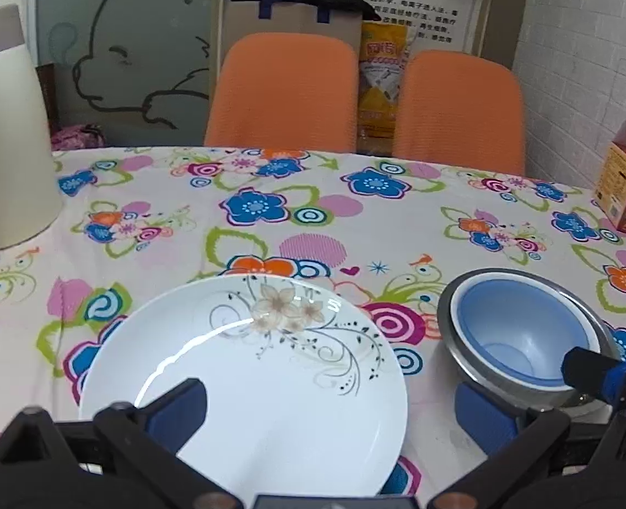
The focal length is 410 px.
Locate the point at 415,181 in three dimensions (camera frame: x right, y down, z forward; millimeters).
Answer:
(140, -101, 548)

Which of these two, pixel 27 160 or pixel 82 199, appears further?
pixel 82 199

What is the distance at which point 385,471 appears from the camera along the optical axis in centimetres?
16.7

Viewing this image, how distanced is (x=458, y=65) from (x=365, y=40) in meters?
0.407

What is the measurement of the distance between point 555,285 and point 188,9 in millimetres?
1505

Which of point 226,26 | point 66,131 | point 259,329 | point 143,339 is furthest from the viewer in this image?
point 66,131

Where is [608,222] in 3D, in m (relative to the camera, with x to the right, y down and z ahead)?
(0.461, -0.059, 0.522)

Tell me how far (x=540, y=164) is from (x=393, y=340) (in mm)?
1110

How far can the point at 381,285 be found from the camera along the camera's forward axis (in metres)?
0.355

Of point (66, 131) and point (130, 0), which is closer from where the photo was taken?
point (130, 0)

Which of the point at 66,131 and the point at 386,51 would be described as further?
the point at 66,131

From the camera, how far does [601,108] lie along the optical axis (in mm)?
808

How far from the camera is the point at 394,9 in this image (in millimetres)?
1231

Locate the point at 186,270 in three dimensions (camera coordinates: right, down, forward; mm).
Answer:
(-112, 13, 353)

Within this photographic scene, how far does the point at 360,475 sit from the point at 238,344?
0.116m

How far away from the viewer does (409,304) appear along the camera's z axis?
33.6 cm

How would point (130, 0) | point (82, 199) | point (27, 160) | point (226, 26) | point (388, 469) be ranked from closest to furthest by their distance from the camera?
point (388, 469) < point (27, 160) < point (82, 199) < point (226, 26) < point (130, 0)

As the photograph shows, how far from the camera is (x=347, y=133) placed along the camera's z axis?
944 mm

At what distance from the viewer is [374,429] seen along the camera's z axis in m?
0.201

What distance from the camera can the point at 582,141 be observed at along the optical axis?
90.3cm

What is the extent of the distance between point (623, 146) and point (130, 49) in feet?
5.261

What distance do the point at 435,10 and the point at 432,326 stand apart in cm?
133.5

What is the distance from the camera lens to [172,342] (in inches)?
9.77
